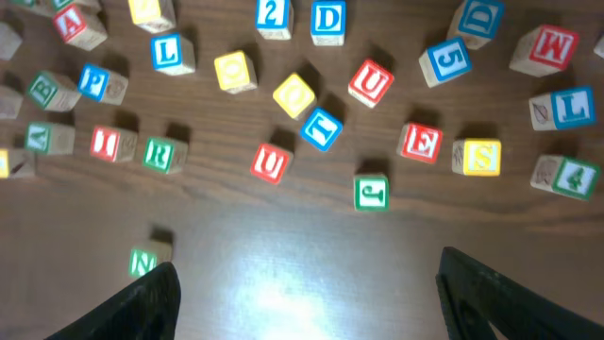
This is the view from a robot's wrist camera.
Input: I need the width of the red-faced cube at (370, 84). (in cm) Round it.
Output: 3 centimeters
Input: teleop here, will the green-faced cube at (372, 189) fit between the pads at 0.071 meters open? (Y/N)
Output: Y
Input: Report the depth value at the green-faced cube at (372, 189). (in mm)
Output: 279 millimeters
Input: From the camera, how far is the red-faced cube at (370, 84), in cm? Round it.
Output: 27 centimeters
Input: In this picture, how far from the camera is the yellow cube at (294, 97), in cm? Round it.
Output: 28 centimeters
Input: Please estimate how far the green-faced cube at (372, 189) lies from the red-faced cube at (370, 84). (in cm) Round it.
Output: 9 centimeters
